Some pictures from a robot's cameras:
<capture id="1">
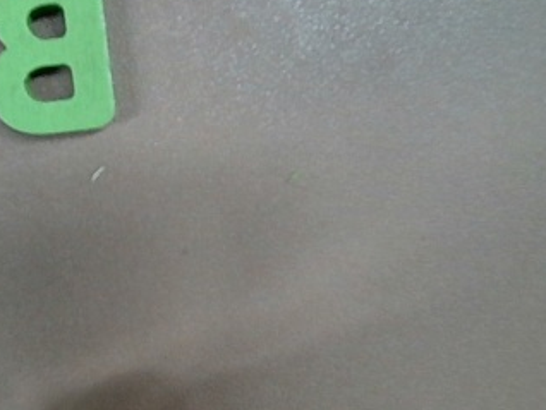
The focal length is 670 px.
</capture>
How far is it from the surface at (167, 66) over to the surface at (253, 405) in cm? roughly 8 cm
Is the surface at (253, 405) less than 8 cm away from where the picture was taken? nope
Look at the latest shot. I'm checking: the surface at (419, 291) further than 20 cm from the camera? nope
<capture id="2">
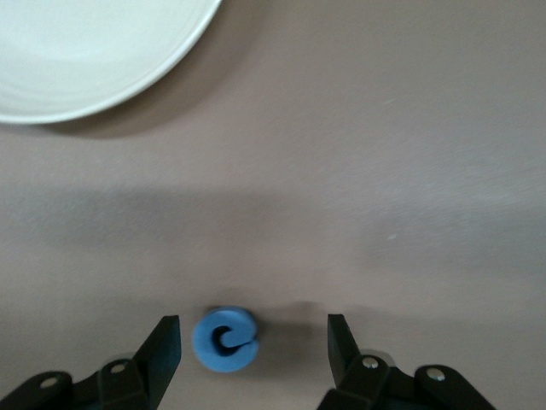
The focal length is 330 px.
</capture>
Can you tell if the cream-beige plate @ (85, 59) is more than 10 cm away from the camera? yep
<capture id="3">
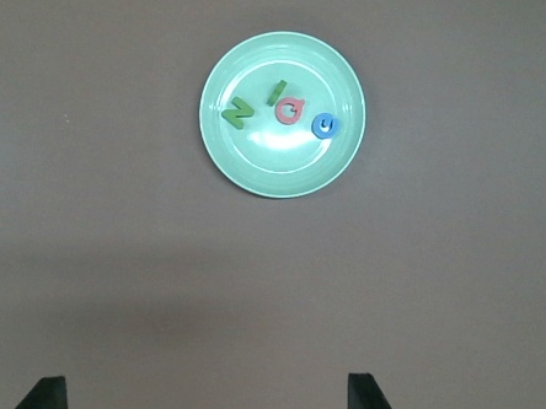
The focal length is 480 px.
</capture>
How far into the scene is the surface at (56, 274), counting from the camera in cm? roughly 59 cm
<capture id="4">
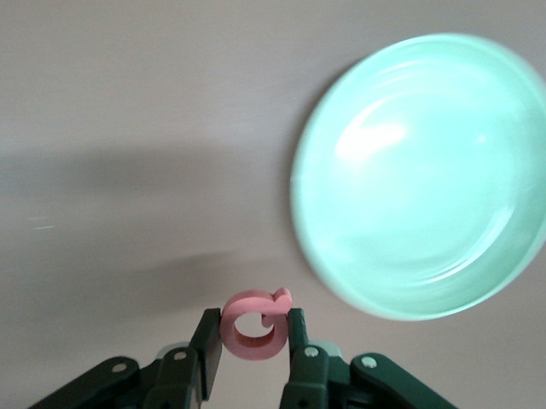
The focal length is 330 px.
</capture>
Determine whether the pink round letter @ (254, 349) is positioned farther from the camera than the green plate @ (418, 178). nope
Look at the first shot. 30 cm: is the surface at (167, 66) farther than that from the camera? nope
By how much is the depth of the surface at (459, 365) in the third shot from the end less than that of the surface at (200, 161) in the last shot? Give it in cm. 6 cm
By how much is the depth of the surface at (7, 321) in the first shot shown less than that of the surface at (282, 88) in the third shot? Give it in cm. 45 cm
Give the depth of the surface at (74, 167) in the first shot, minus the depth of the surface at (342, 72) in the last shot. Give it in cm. -9 cm
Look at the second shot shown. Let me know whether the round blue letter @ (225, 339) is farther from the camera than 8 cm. yep
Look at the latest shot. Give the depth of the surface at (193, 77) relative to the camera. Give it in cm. roughly 22 cm
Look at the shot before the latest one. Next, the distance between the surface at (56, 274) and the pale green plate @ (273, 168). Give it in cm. roughly 31 cm
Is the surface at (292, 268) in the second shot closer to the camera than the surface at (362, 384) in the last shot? nope
